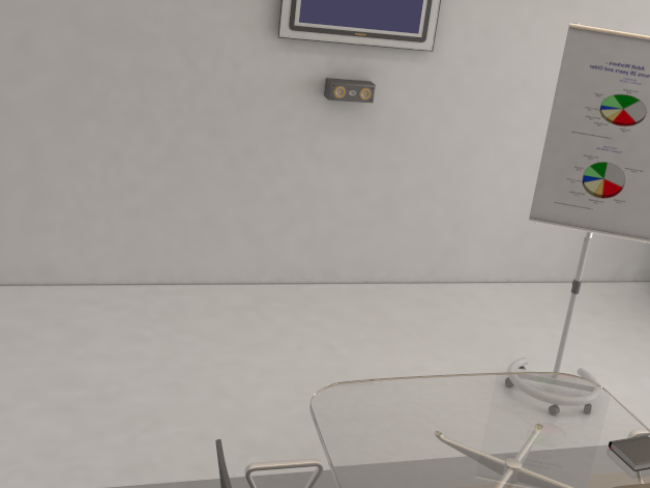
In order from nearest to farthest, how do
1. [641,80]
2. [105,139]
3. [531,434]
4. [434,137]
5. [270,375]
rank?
[531,434], [641,80], [270,375], [105,139], [434,137]

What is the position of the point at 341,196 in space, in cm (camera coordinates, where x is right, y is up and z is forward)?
(11, 32, 615)

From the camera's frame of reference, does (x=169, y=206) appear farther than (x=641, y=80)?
Yes

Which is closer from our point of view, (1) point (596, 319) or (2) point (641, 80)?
(2) point (641, 80)

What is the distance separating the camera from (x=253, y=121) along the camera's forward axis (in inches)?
228

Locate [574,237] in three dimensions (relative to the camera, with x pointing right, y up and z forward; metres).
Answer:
(1.87, 0.05, 6.77)

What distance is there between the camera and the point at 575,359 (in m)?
5.72

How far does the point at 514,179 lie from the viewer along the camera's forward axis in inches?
253

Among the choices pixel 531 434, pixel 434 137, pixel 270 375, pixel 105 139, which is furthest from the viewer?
pixel 434 137

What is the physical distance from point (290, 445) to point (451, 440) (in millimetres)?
1331

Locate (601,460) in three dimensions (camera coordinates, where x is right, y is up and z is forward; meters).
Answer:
(1.03, -0.81, 3.36)

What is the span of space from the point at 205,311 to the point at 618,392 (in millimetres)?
2565

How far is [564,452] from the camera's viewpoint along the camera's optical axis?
3.39 metres

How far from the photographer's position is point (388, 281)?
256 inches

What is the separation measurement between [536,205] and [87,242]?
279 centimetres

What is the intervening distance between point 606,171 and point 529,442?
6.12 ft

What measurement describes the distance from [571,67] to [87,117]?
111 inches

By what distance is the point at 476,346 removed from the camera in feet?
18.8

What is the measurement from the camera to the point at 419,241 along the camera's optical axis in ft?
21.1

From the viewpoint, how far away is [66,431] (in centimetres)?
444

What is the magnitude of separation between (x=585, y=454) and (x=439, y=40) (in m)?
3.28

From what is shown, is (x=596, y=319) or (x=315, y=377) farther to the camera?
(x=596, y=319)

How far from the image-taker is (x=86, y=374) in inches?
194
